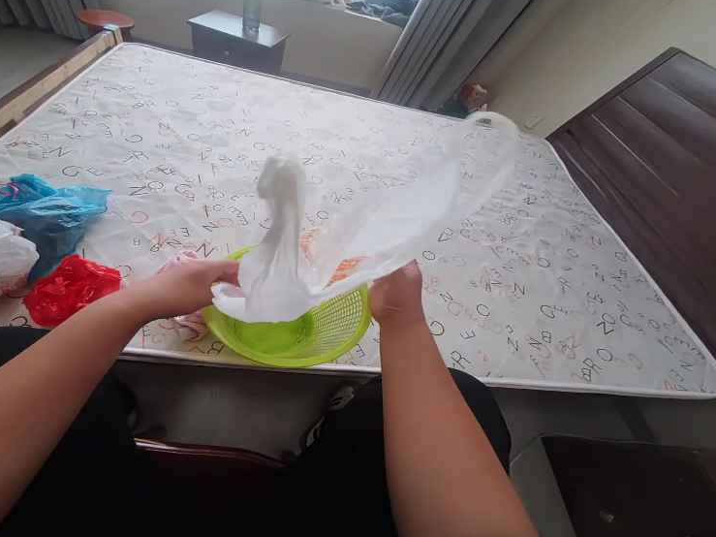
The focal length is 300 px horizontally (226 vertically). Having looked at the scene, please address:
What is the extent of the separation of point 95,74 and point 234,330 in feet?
3.926

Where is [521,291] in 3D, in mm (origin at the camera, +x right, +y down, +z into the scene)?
(459, 86, 995)

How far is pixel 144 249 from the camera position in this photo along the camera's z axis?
0.594m

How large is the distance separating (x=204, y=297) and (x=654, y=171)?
1708 mm

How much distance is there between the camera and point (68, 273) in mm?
458

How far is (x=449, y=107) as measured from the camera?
2.119 m

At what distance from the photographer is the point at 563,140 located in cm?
167.1

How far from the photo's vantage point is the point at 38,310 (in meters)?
0.431

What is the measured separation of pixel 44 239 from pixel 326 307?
1.900 feet

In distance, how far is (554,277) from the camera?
1.092 metres

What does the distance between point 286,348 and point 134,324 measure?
37.3 cm

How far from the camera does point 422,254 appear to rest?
923 millimetres

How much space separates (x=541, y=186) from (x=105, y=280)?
1.626 metres

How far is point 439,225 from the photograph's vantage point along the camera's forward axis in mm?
1041

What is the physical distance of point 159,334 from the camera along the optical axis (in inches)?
20.30

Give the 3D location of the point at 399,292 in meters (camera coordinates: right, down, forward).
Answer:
(0.047, 0.039, 0.391)

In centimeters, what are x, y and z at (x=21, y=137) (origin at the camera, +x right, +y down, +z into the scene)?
(-86.0, -44.8, 60.0)

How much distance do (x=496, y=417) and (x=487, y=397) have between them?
0.101 ft
